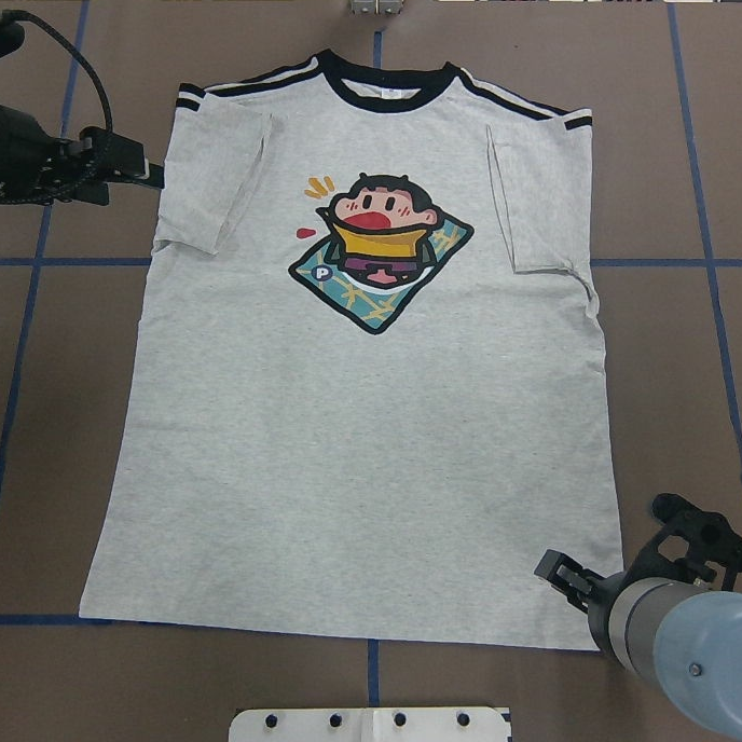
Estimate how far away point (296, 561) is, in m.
0.771
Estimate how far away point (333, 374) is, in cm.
84.8
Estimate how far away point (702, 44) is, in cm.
102.3
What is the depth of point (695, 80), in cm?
100.2
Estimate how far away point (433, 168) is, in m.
0.943
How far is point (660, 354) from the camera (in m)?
0.862
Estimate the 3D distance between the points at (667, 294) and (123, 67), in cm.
74.8
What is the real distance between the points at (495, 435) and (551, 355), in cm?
11.6
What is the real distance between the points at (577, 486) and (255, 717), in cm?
39.5
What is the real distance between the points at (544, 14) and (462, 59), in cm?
13.7
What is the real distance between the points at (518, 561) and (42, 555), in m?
0.489
